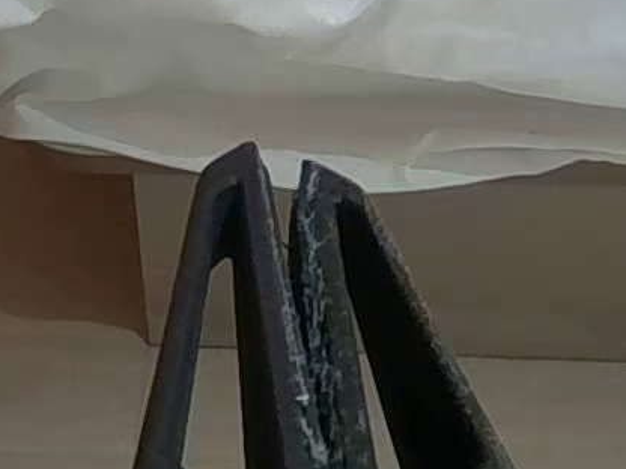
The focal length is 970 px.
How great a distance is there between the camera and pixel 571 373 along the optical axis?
3.145 ft

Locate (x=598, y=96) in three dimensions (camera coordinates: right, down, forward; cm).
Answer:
(16.6, -8.0, 58.6)

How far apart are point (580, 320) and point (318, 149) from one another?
379 millimetres

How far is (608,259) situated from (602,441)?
0.560ft

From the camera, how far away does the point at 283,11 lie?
1.773ft

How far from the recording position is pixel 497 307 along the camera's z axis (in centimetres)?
90.9

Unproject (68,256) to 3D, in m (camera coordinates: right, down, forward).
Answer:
(-0.263, 0.025, 1.024)

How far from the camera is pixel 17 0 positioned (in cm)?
55.0

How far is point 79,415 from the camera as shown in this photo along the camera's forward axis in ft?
2.900

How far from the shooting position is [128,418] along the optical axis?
0.884 m

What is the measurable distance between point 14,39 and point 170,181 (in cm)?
20.4

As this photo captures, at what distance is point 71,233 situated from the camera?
1.050 metres

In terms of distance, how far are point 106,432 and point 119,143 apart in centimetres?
32.1

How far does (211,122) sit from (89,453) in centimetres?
35.7

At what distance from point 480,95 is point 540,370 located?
40.3cm

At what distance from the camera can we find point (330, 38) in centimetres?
55.5

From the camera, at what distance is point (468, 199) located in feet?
2.647

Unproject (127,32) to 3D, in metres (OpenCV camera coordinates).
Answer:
(-0.116, -0.126, 0.597)
